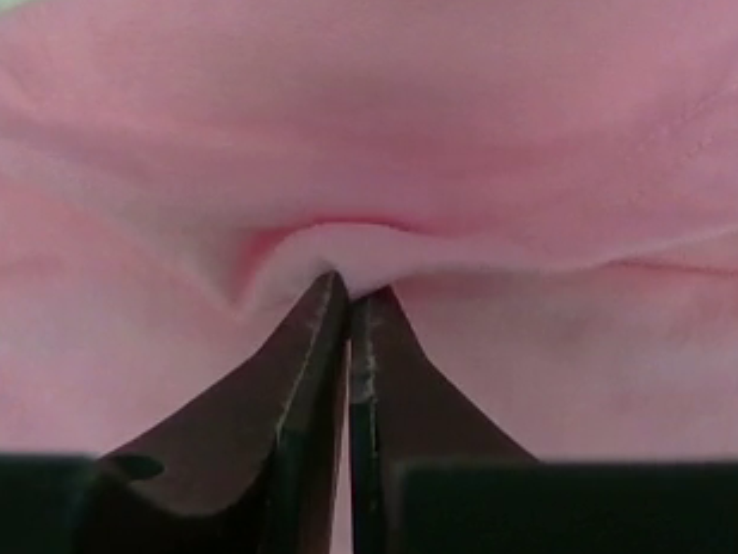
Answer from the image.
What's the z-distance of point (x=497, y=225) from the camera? 162 millimeters
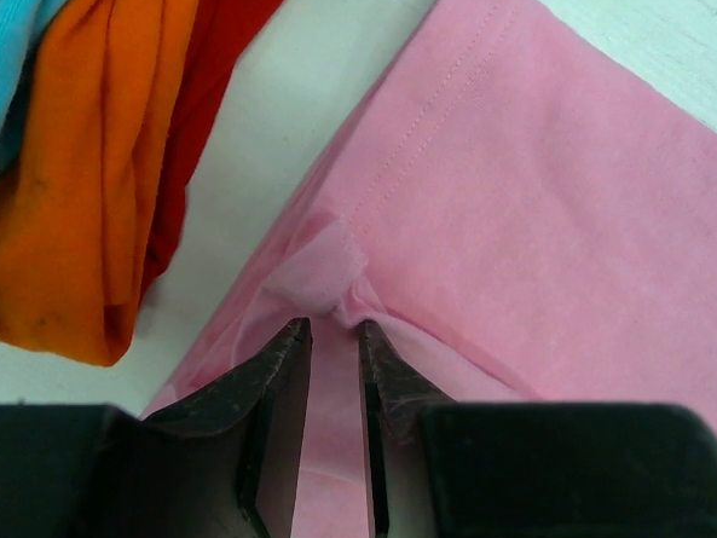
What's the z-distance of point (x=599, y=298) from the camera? 168 millimeters
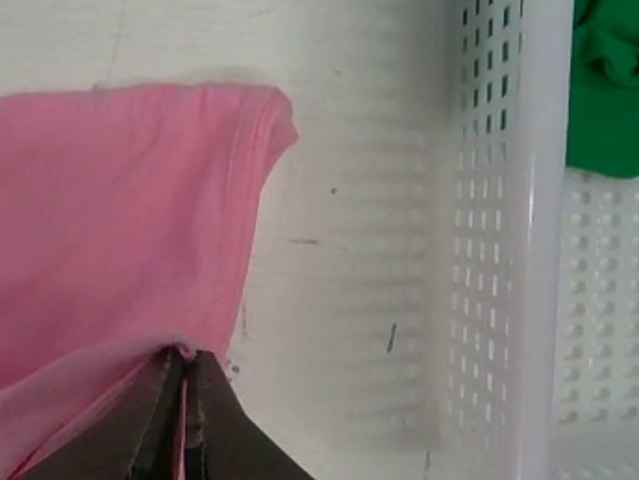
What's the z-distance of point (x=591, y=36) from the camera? 278 millimeters
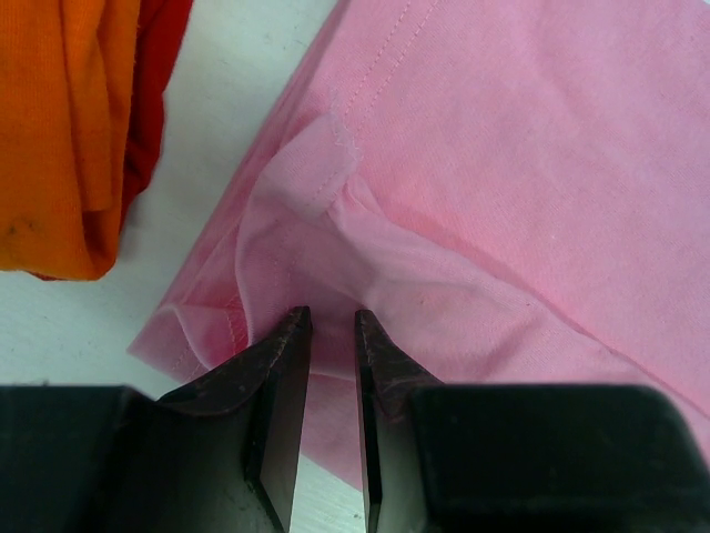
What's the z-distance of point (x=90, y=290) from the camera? 154 millimeters
